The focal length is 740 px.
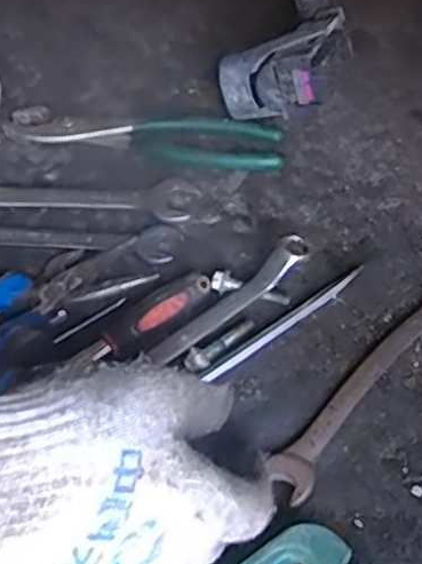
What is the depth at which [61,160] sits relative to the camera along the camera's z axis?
519 millimetres

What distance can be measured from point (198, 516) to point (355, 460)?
12.8cm

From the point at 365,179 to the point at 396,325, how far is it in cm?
11.8

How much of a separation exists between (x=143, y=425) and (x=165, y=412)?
12 mm

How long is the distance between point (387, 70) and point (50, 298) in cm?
32.1

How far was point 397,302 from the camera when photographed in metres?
0.43

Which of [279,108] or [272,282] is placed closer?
[272,282]

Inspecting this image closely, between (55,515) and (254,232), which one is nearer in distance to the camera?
(55,515)

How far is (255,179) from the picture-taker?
0.50 m

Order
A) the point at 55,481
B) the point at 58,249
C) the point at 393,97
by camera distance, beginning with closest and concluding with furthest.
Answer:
the point at 55,481, the point at 58,249, the point at 393,97

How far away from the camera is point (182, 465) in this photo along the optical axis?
0.897 feet

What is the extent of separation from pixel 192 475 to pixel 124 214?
9.46 inches

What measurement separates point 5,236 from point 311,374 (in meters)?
0.21

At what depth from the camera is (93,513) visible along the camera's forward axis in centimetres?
24.8

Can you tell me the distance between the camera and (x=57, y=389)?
26.0 centimetres

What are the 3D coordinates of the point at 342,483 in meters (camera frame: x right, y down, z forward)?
(0.065, 0.099, 0.368)

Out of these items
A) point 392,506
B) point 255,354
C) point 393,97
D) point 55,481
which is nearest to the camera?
point 55,481

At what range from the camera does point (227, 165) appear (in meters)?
0.51

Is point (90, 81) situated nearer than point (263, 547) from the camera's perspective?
No

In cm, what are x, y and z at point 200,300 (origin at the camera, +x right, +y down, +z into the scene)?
(-0.6, 1.1, 43.3)

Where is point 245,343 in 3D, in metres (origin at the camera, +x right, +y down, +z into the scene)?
(0.019, 0.034, 0.413)

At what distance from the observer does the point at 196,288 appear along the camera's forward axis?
16.63 inches

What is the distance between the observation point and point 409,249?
17.86 inches
